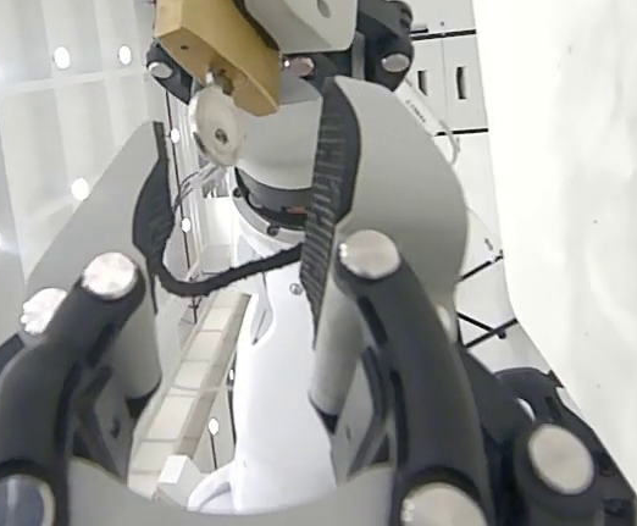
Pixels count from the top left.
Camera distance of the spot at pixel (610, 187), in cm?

The camera is 33.5 cm from the spot at pixel (610, 187).

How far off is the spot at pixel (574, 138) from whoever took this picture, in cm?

Looks like 36.9 cm.

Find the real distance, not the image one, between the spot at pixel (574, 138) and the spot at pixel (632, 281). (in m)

I'd say 0.091 m.

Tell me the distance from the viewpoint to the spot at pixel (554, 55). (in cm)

Estimated at 37.2 cm.

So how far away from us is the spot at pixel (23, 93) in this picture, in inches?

173.9 in, roughly.

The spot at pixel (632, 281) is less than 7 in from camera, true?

No

